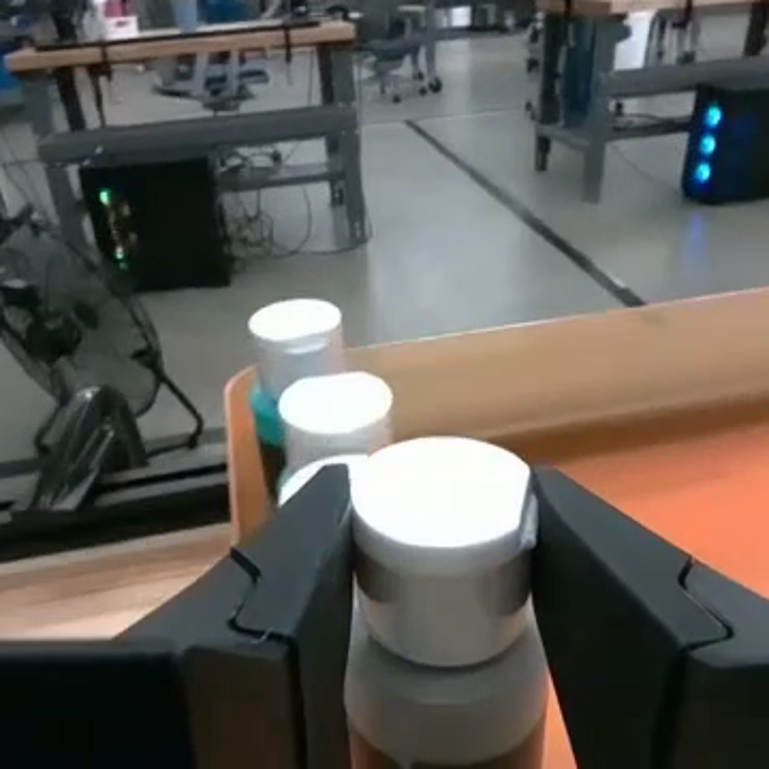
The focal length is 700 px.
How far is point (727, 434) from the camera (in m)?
0.305
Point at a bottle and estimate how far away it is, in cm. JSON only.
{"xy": [445, 680], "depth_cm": 9.5}
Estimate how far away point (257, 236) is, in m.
2.893
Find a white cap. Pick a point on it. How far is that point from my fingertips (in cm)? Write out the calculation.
Where the fingertips would meet: at (436, 512), depth: about 11.0 cm
White cap: at (297, 323), depth: about 20.3 cm
Forward = object depth - fingertip depth = 20.3 - 11.0 = 9.3 cm
Right of the fingertips: about -3.2 cm
Down from the fingertips: about -3.9 cm
Straight-line distance = sqrt(forward^2 + right^2 + down^2) = sqrt(9.3^2 + (-3.2)^2 + (-3.9)^2) = 10.6 cm
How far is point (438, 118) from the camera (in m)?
4.822
